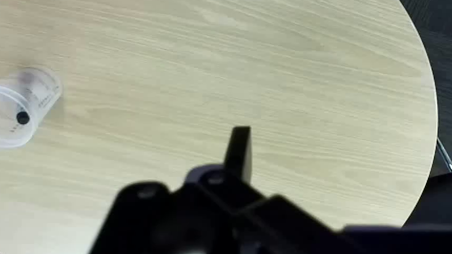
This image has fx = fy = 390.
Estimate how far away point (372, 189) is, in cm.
74.2
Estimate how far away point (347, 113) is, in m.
0.658
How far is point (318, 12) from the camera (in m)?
0.570
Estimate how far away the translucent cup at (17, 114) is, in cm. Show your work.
True span ≈ 9.6 cm
Edges: (1, 78), (29, 139)
Apparent span = √((29 − 1)² + (139 − 78)²) = 67 px
Depth = focal length × true span / apparent span = 390 × 9.6 / 67 = 55.9 cm
